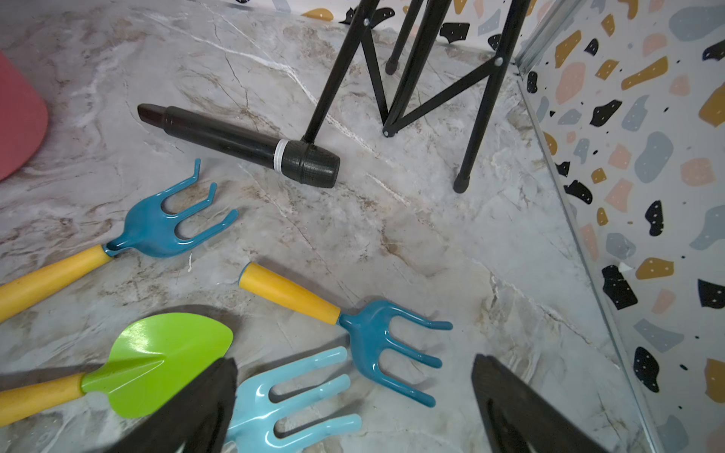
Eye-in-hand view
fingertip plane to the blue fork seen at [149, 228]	16.3 cm
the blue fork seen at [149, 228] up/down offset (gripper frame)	3.0 cm down
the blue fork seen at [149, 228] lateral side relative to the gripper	left
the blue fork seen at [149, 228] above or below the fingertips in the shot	above
